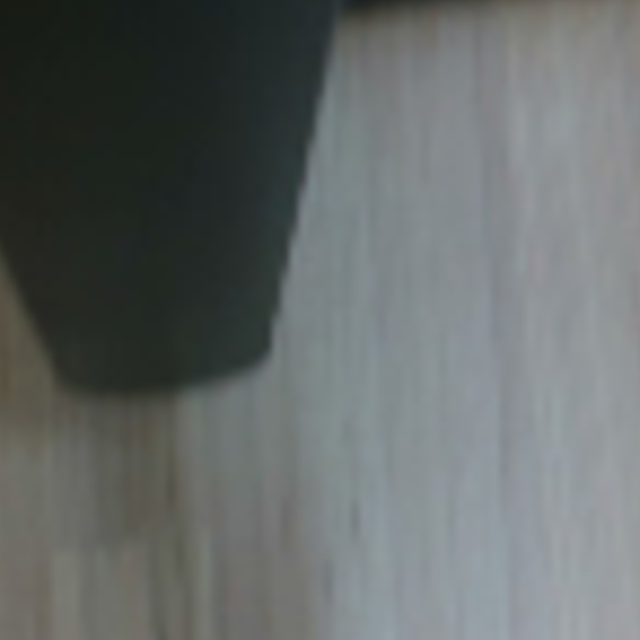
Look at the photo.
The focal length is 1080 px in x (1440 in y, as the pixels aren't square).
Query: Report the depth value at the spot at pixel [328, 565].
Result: The depth is 20.3 centimeters.
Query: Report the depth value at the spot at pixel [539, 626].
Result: The depth is 20.5 centimeters.
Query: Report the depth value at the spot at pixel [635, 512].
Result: The depth is 20.9 centimeters.
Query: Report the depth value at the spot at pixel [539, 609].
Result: The depth is 20.5 centimeters.
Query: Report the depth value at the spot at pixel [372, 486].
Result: The depth is 20.5 centimeters.
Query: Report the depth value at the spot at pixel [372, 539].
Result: The depth is 20.4 centimeters.
